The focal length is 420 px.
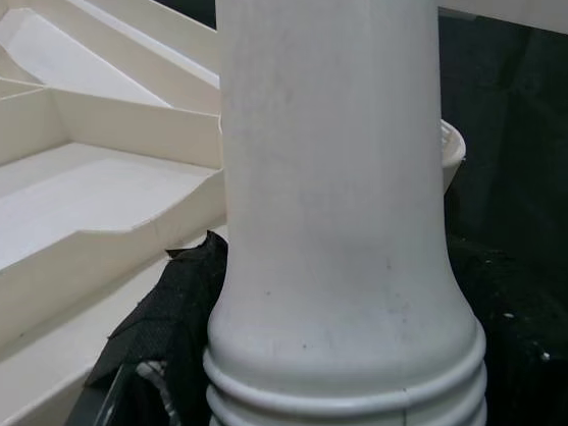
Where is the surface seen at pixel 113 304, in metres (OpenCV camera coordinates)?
(-0.058, 0.031, 0.143)

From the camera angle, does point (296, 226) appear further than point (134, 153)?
No

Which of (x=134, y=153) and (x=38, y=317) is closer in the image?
(x=38, y=317)

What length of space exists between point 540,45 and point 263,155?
0.437 m

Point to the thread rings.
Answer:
[349, 413]

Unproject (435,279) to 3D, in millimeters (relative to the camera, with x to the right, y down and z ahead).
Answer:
(23, 10, 61)

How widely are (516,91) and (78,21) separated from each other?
13.43 inches

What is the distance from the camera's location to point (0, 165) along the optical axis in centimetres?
21.3

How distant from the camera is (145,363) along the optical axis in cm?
5.7

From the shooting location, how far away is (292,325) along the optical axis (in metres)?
0.061

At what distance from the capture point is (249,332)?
0.064 m

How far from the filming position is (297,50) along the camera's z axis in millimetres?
58

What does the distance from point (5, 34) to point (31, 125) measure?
0.497ft

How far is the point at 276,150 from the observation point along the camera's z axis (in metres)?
0.061

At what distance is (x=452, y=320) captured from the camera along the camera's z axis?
0.060 m

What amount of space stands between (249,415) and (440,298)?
3.3 centimetres

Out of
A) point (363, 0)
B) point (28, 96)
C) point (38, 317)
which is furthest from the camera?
point (28, 96)

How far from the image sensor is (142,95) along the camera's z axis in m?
0.268
